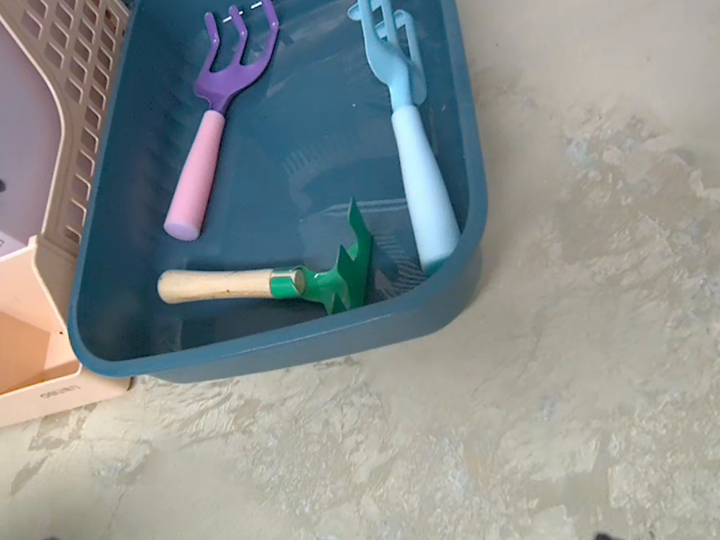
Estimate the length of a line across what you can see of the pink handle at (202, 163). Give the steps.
Physical size ≈ 10.4 cm
Edges: (178, 239), (219, 112)
Apparent size = √((219 - 178)² + (239 - 112)²) = 133 px
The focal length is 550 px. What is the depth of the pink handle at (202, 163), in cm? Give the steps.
Depth = focal length · physical size / apparent size = 550 · 10.4 / 133 = 43.0 cm
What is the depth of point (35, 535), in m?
0.36
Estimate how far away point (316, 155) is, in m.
0.40
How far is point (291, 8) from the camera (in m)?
0.48
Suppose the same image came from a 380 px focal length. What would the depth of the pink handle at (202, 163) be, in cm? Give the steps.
Depth = focal length · physical size / apparent size = 380 · 10.4 / 133 = 29.7 cm
